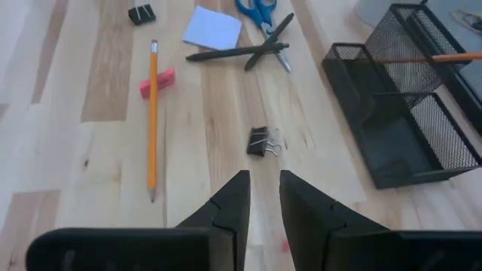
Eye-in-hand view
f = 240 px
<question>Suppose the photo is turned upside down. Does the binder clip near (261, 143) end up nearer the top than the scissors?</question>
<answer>yes</answer>
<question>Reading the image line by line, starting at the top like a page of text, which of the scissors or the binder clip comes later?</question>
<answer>the binder clip</answer>
